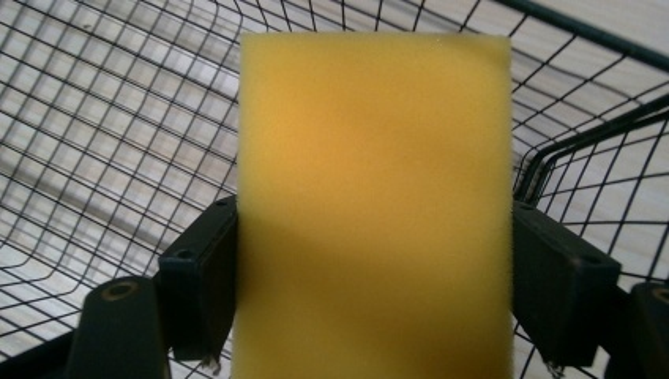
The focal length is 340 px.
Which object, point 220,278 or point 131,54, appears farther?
point 131,54

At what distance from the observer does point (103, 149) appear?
161 mm

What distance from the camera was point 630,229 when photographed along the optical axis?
0.522 ft

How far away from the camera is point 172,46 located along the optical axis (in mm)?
165

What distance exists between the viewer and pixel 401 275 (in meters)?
0.080

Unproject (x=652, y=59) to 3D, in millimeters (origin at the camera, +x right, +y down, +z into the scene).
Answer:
(79, -32, 85)

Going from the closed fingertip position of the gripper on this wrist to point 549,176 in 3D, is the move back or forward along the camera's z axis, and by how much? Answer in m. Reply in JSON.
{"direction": "forward", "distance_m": 0.040}

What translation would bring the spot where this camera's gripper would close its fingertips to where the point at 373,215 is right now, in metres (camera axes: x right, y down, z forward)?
(0.000, 0.000, -0.032)

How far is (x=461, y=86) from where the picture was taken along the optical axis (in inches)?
3.15

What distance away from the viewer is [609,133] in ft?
0.387

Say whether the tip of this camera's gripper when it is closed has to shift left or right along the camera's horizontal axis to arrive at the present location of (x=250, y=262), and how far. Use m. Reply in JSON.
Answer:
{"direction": "left", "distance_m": 0.029}

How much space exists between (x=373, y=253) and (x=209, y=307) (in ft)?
0.121

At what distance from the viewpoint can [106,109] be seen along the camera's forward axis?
16.3cm

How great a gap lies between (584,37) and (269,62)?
8.0 centimetres

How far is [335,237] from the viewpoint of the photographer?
0.263ft

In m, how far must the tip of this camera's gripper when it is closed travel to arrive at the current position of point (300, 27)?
0.100

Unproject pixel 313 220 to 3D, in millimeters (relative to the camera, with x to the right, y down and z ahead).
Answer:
(-5, 7, 80)

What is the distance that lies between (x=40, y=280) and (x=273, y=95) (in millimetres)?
157

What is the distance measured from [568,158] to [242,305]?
149 millimetres

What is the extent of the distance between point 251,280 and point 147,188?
10.4cm

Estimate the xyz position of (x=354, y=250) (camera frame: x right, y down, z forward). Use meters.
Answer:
(0.005, 0.014, 0.080)

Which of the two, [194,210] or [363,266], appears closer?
[363,266]

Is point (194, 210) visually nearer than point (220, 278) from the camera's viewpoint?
No

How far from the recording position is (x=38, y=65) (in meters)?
0.168

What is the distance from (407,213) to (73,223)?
0.160 meters
